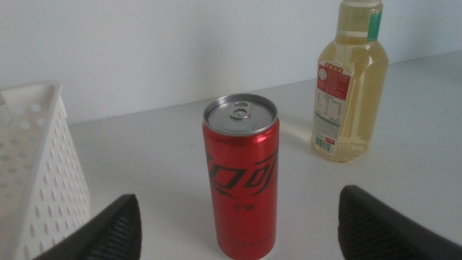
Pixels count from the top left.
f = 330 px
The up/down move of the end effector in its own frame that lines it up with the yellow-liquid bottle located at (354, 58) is two centimetres up.
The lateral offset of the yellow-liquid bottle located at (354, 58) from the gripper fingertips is twelve centimetres to the right.
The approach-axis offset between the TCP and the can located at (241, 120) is eleven centimetres.
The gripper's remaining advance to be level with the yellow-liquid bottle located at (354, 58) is twenty-four centimetres.
